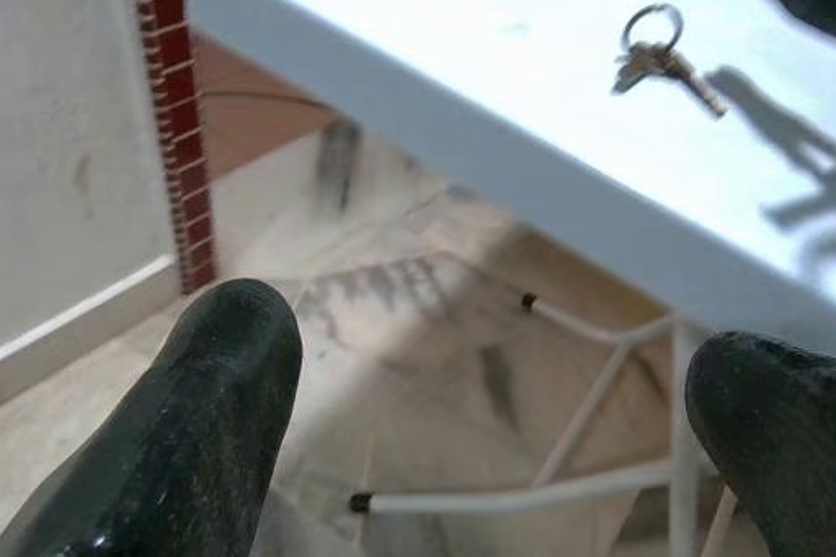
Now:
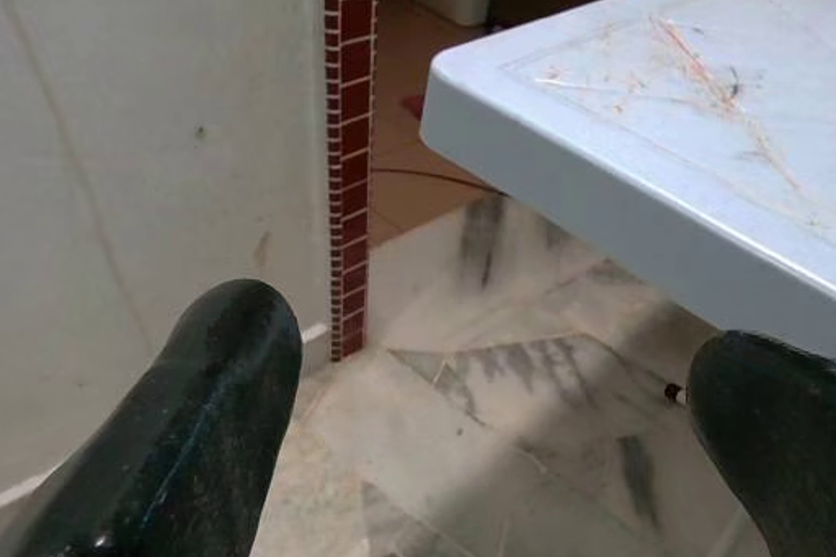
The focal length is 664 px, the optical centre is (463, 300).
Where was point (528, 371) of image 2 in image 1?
[389, 291]
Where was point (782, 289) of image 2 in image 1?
[525, 150]
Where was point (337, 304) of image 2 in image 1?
[180, 233]
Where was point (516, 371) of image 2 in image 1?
[377, 292]
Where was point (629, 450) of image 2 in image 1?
[489, 359]
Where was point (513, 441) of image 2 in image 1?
[376, 360]
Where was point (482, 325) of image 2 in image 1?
[341, 249]
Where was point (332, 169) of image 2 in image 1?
[154, 83]
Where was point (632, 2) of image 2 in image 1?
out of view
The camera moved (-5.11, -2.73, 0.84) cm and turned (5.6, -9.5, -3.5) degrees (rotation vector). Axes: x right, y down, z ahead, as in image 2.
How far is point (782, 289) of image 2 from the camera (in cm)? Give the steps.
Same point in image 1: (525, 150)
Lens distortion: small
Corrected for the turn = (525, 150) rotated by (-5.6, 9.5, 3.5) degrees = (644, 221)
Parallax in x = 644 - 782 = -138 px
Pixels from centre = 644 - 463 = 181 px
Depth = (focal length * move right - pixels from centre * move ahead) / parallax = (664 * (-5.11) - 181 * 0.84) / (-138) = (-3393.04 - 152.04) / (-138) = -3545.08 / (-138) = 25.7 cm
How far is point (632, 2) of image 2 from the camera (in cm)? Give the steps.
Same point in image 1: out of view, so can't triangulate
Depth ≈ 44.0 cm
